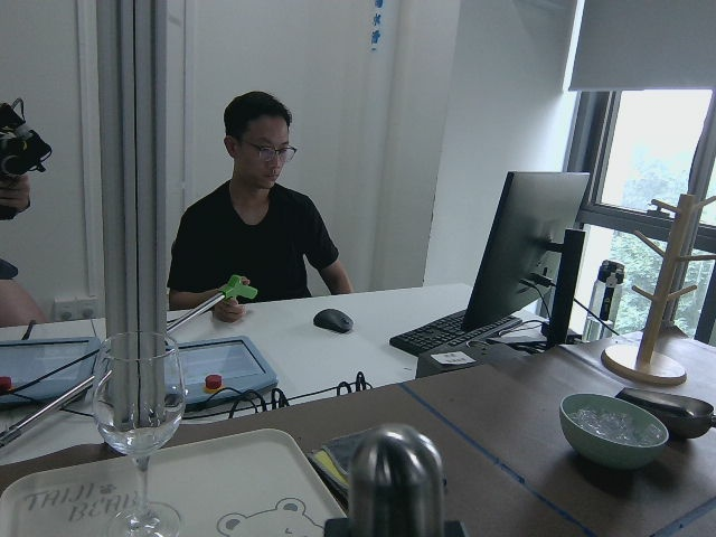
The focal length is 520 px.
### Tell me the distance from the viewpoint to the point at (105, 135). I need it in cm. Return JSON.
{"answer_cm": 51.6}

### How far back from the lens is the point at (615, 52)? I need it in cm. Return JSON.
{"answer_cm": 240.1}

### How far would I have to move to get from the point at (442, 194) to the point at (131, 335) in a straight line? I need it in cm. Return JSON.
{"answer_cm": 210.2}

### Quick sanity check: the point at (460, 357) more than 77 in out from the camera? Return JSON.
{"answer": false}

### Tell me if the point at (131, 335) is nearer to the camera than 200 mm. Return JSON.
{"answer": false}

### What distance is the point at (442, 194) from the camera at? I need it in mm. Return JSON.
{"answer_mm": 2443}

